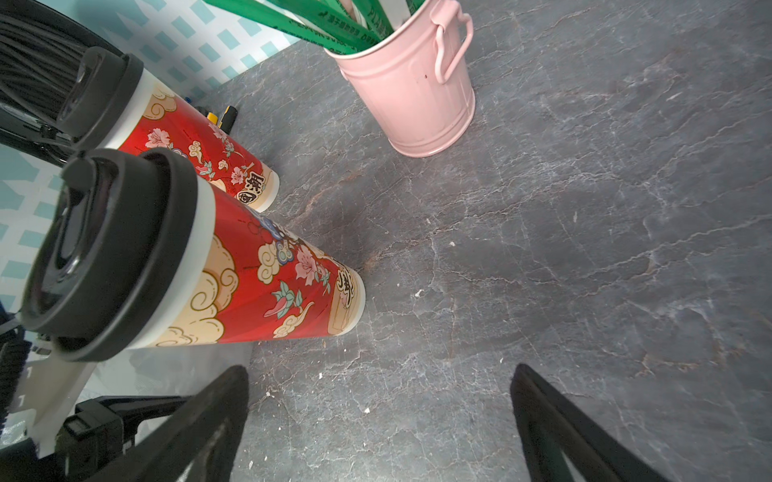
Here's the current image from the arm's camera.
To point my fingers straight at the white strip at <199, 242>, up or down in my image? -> Head up to aim at the white strip at <199, 242>.
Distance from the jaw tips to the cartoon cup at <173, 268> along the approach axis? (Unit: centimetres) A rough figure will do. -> Approx. 2 centimeters.
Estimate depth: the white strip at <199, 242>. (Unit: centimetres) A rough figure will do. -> Approximately 11 centimeters.
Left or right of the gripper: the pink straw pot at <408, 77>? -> Pretty sure it's right.
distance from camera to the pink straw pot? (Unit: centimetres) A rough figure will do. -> Close to 19 centimeters.
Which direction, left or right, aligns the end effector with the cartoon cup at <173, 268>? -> The cartoon cup at <173, 268>? left.
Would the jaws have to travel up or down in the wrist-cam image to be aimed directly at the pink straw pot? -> In the picture, up.
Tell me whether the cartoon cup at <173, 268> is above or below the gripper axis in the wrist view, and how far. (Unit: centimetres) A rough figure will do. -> Around 3 centimeters up, I think.
